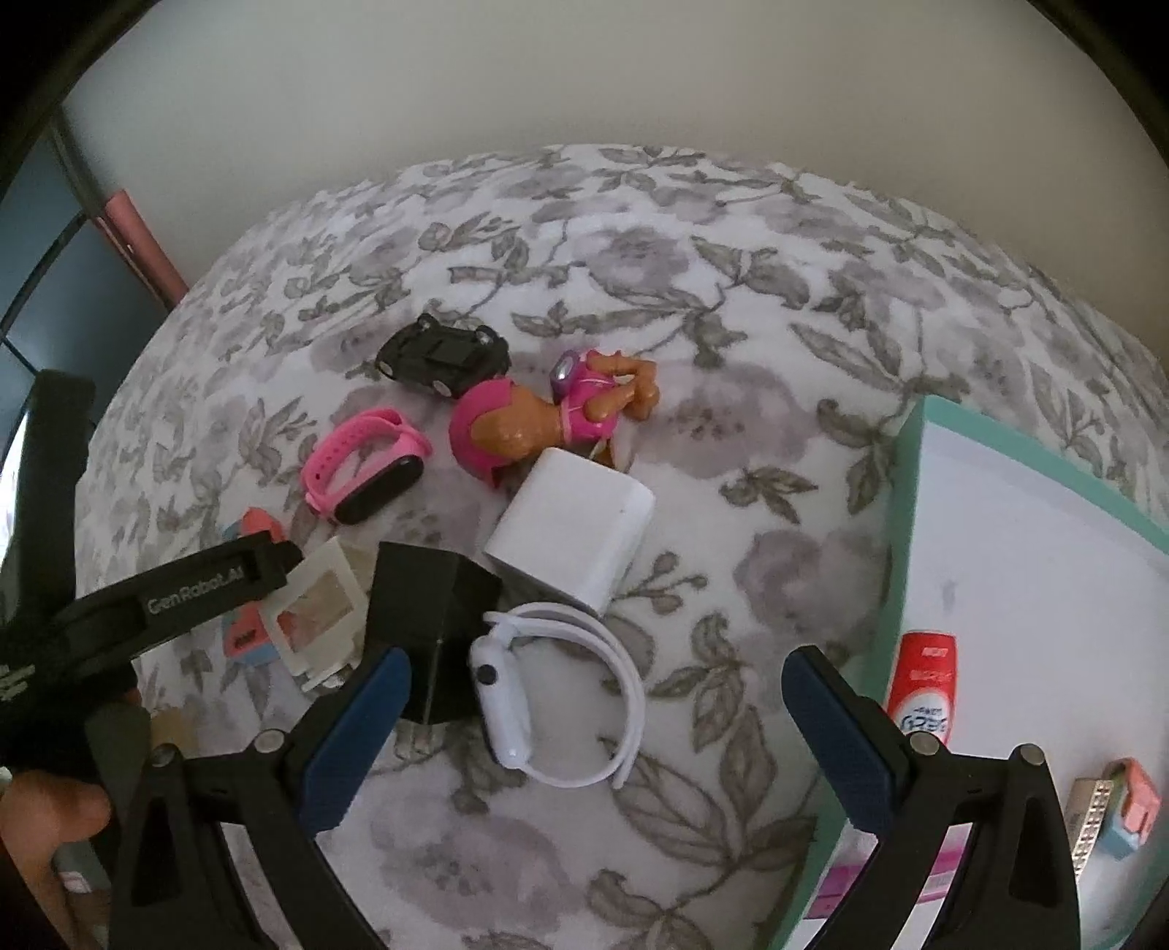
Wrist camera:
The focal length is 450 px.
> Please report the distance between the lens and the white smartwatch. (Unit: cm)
11.9 centimeters
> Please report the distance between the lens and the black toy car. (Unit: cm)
18.4 centimeters
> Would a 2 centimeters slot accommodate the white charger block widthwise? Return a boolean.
false
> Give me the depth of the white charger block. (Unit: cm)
13.7 centimeters
